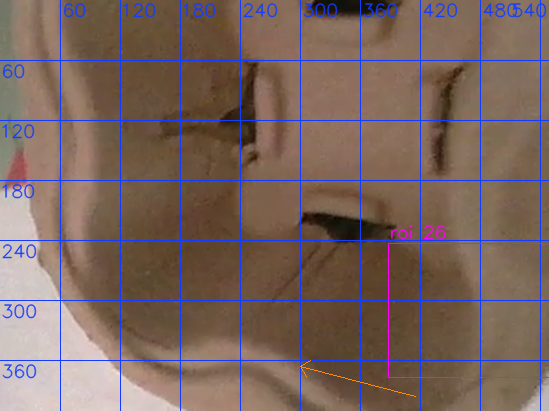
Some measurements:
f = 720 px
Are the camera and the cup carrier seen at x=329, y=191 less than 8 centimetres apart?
No
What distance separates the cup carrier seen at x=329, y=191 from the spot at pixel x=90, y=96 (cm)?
That's roughly 5.4 centimetres.
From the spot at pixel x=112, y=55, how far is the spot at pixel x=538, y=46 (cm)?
Looks like 8.3 centimetres.
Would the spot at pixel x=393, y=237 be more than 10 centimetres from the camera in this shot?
Yes
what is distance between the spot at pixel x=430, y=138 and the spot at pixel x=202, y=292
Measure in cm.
Somewhere around 5.6 centimetres.
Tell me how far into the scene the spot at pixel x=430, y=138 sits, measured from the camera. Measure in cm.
I'd estimate 14.2 centimetres.
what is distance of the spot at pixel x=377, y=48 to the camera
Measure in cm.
About 14.6 centimetres from the camera.
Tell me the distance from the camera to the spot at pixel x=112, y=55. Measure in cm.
Close to 14.5 centimetres.
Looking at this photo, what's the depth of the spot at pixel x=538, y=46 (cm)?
Looks like 9.6 centimetres.
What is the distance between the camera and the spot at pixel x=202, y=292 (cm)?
I'd say 15.2 centimetres.
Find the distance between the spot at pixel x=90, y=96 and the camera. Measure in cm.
Approximately 14.2 centimetres.
